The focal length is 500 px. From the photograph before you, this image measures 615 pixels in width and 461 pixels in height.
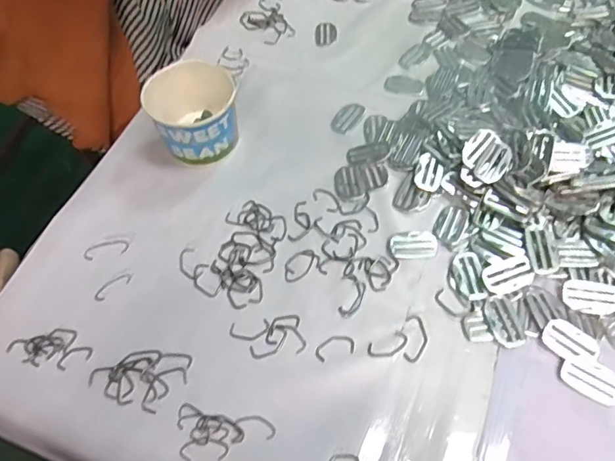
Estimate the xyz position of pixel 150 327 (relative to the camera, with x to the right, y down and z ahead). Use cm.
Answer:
(-14.2, 8.8, 45.4)

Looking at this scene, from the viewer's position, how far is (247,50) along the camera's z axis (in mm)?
650

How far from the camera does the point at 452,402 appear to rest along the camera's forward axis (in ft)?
1.334

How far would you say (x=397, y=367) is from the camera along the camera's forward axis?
42.3 centimetres

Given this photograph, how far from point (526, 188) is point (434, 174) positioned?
8.9 centimetres

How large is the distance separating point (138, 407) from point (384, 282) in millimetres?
239

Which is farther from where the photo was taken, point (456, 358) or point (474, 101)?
point (474, 101)

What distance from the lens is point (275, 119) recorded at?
584mm

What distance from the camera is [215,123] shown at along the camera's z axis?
1.656 feet

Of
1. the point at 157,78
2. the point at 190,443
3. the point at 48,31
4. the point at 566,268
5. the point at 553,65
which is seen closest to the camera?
the point at 190,443

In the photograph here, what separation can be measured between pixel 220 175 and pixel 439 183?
0.765 ft

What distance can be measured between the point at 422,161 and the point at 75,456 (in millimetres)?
420

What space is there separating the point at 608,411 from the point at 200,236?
15.35 inches

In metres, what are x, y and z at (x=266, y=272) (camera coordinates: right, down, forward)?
(-0.039, 0.040, 0.478)

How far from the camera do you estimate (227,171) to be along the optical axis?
545mm

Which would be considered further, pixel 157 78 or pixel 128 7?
pixel 128 7

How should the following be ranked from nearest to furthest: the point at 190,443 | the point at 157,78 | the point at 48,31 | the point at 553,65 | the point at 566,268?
the point at 190,443, the point at 566,268, the point at 157,78, the point at 553,65, the point at 48,31

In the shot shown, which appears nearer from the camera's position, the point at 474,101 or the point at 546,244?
the point at 546,244

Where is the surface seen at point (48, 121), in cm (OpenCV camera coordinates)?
(-37.8, -16.0, 72.8)

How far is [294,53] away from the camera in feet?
2.128

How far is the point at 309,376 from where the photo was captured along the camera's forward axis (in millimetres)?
423

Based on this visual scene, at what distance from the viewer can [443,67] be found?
61.4 cm

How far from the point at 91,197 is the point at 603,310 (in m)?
0.507
